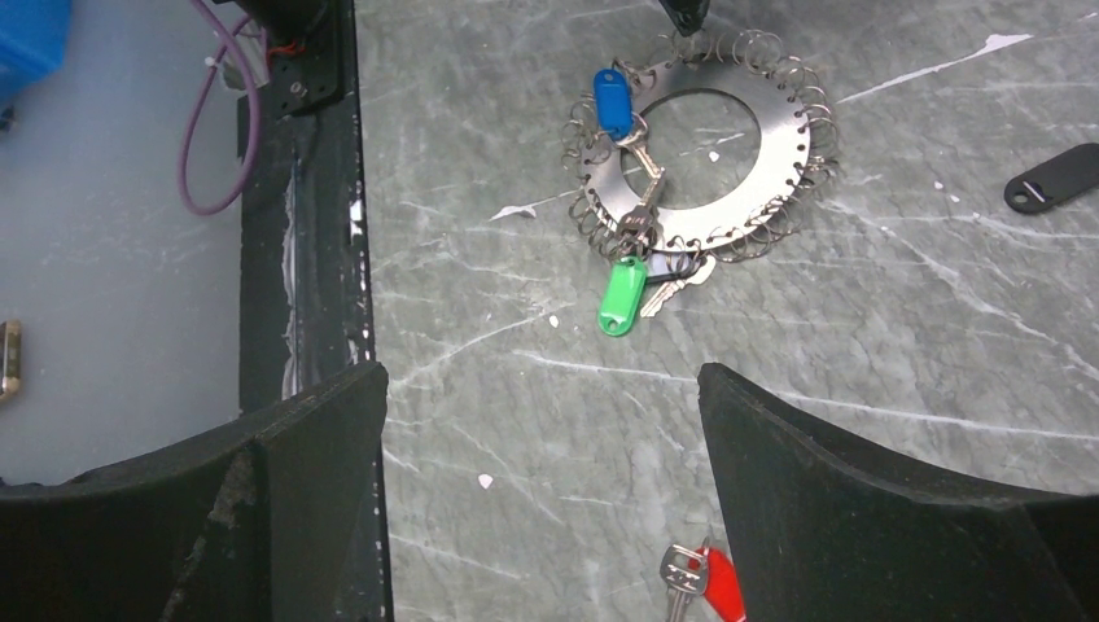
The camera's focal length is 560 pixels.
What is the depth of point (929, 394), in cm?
27.7
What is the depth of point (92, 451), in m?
0.464
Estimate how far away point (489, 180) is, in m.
0.401
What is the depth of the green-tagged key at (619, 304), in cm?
33.6
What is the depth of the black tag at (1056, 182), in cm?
28.6
